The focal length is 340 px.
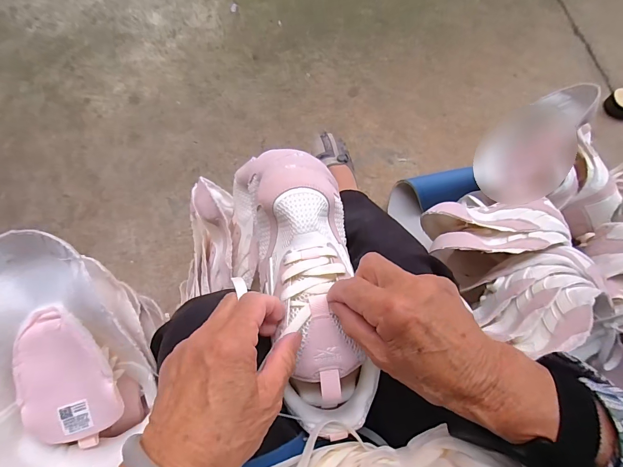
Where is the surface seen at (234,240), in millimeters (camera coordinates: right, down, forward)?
(-99, 9, 437)

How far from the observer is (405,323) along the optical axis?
0.675ft

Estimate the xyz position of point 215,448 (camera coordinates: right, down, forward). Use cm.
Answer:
(-5.1, 11.4, 17.9)

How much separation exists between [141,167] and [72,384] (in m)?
0.626

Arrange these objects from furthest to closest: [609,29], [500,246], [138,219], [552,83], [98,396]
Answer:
[609,29] > [552,83] > [138,219] > [500,246] > [98,396]

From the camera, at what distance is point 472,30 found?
100.7cm

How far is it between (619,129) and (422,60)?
55.6cm

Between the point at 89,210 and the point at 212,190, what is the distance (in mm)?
496

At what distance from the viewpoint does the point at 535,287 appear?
16.10 inches

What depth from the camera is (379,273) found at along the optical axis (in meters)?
0.240

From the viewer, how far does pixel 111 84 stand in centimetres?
89.8

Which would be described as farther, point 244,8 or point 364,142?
point 244,8

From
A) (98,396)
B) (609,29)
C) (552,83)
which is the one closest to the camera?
(98,396)

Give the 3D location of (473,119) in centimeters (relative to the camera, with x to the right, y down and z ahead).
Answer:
(42.3, -29.9, 88.3)

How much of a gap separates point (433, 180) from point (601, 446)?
0.554 meters

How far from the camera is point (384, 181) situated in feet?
2.687

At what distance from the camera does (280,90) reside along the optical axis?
898 millimetres

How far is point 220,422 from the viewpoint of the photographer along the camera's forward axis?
185mm

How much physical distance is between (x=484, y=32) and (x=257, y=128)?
74.9 centimetres

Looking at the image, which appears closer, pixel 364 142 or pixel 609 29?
pixel 364 142

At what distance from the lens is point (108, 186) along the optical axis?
0.811 metres

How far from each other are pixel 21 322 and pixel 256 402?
240mm

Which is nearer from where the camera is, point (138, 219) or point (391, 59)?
point (138, 219)
